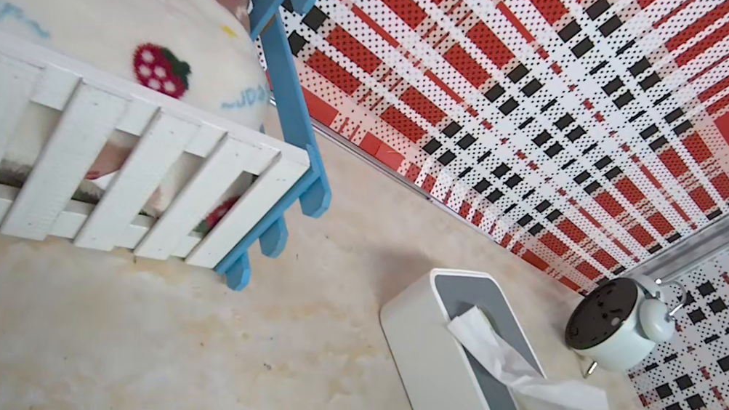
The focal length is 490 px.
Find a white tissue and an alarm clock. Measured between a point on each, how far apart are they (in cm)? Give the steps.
White tissue: pixel (562, 401), depth ≈ 33.6 cm
Alarm clock: pixel (624, 320), depth ≈ 61.4 cm
Gap in the image plane ≈ 19.4 cm
Depth gap = 61.4 - 33.6 = 27.8 cm
Total distance = √(gap in the image plane² + depth gap²) = √(19.4² + 27.8²) = 33.9 cm
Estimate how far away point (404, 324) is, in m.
0.40
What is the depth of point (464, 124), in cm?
62.6
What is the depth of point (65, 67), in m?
0.18
